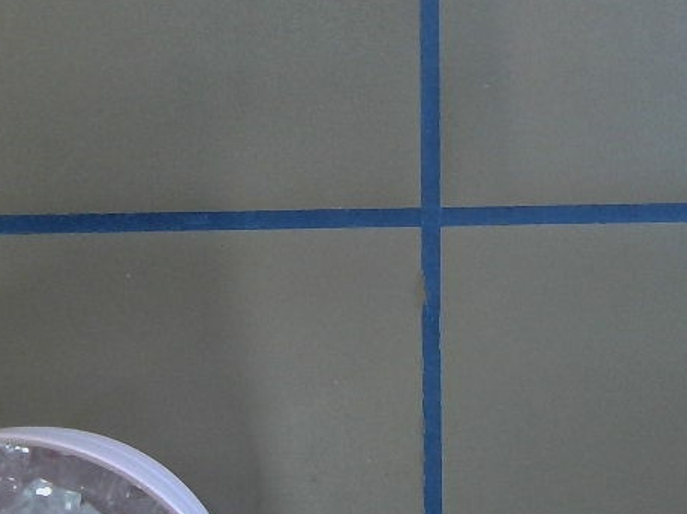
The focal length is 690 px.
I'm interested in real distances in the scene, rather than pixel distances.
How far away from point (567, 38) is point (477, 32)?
0.047m

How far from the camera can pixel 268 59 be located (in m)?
0.361

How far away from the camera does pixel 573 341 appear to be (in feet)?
1.220

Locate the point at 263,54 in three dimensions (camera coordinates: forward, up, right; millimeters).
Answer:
(361, 105, -41)

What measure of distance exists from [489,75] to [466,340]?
140 mm

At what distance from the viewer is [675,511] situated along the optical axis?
1.239 feet

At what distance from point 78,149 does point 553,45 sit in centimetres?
25.4

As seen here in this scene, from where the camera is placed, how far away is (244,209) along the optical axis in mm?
365

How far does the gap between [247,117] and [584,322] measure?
0.209 metres

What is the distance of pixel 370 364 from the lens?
0.371m

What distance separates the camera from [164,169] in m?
0.364

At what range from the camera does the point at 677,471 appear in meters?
0.376

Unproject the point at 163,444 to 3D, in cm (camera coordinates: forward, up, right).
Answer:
(37.0, -10.0, -9.6)

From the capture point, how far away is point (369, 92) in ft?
1.192

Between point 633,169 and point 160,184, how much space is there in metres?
0.250

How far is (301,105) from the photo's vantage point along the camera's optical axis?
0.363 metres

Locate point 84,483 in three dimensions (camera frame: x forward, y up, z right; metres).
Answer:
(0.321, -0.105, -0.119)

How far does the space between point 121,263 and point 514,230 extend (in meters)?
0.209
